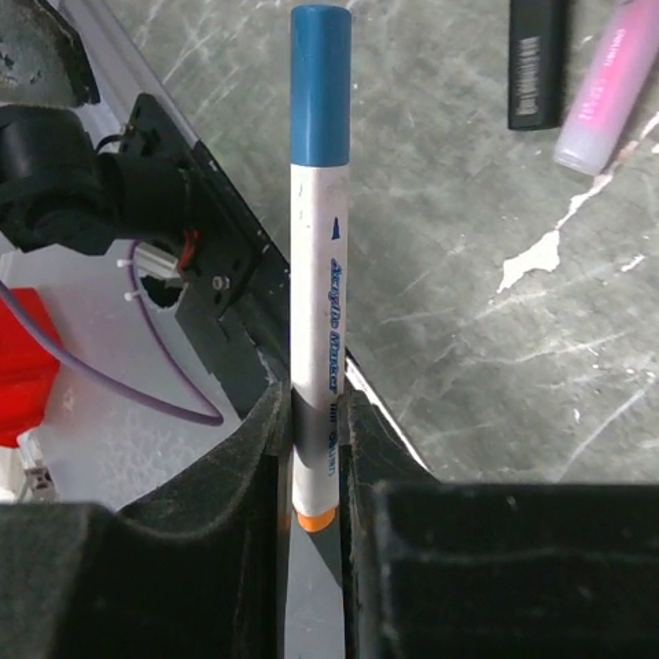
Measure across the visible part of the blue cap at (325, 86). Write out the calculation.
Physical size ≈ 1.2 cm
Opposite edges: (291, 86), (350, 86)
Size in pixels = 350 - 291 = 59 px
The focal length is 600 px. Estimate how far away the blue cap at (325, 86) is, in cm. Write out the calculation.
Distance = focal length × physical size / size in pixels = 600 × 1.2 / 59 = 12.2 cm
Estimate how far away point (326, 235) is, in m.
0.127
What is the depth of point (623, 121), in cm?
24.5
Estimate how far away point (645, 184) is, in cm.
24.8
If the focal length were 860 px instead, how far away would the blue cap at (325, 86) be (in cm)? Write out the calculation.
Distance = focal length × physical size / size in pixels = 860 × 1.2 / 59 = 17.5 cm
